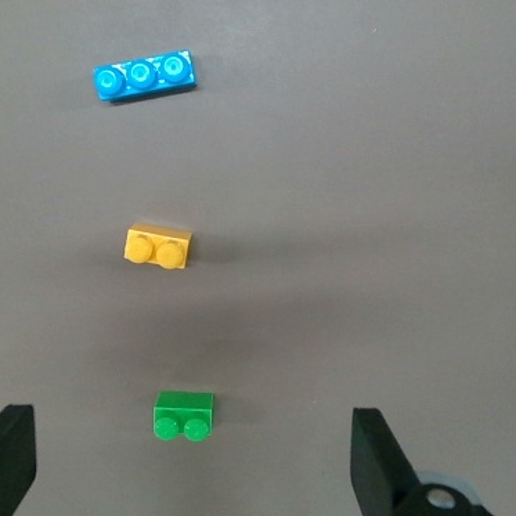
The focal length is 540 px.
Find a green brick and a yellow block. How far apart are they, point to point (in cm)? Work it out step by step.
Green brick: at (183, 415), depth: about 58.0 cm
Yellow block: at (158, 244), depth: about 54.5 cm
Offset across the image: about 18.9 cm
Depth offset = 58.0 - 54.5 = 3.5 cm
Distance = sqrt(offset across the image^2 + depth offset^2) = sqrt(18.9^2 + 3.5^2) = 19.2 cm
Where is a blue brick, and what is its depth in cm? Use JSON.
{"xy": [144, 76], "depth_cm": 50.8}
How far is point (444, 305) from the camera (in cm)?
59.7
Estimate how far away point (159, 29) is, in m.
0.54
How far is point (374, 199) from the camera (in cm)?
57.5
